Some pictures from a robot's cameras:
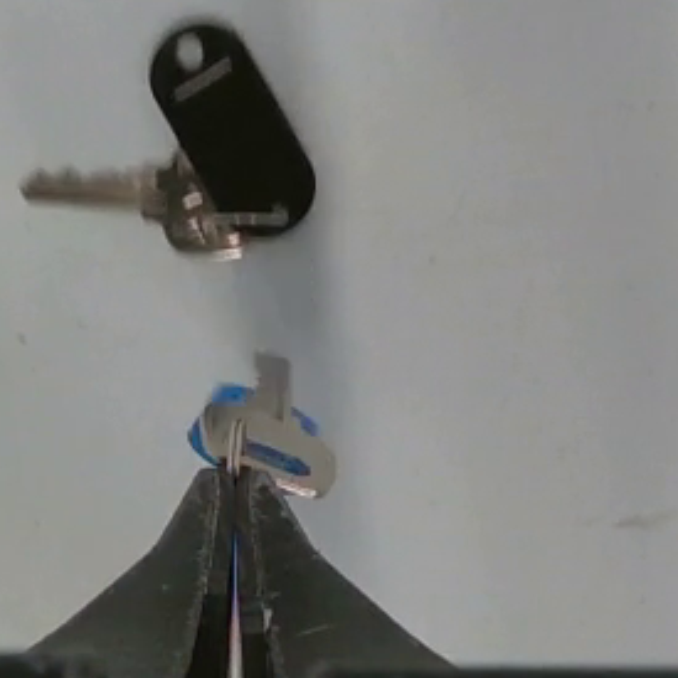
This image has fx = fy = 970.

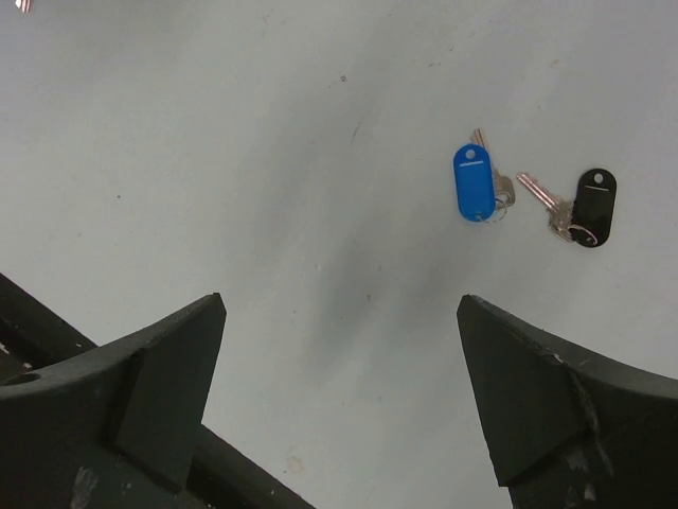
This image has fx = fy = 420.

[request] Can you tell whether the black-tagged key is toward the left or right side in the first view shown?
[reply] left
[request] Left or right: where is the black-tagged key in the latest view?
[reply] right
